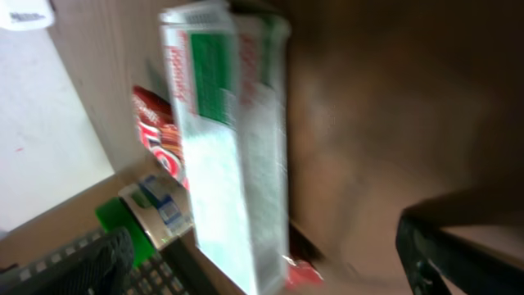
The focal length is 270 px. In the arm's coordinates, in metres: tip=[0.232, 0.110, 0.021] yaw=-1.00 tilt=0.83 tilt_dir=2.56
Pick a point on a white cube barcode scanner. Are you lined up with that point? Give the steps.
White cube barcode scanner: at (26, 15)
Going straight down, the gripper lands at: (321, 186)
Error right in the picture ≈ -0.420 m
Error up in the picture ≈ -0.007 m, ignoring height (the point only appears above the landing spot because of the viewpoint)
Picture right, in the arm's axes = (cos(yaw), sin(yaw)) = (cos(-1.00), sin(-1.00)) = (0.540, -0.841)
Picture up, in the arm's axes = (-sin(yaw), cos(yaw)) = (0.841, 0.540)
Move = error right × picture right + error up × picture up = -0.420 × (0.540, -0.841) + (-0.007) × (0.841, 0.540) = (-0.233, 0.349) m
Target = tip + move = (0.232, 0.110) + (-0.233, 0.349) = (-0.001, 0.459) m
Length of the move = √((-0.233)² + 0.349²) = 0.420 m
Lined up (within 0.02 m)? 0.420 ≥ 0.02, so no
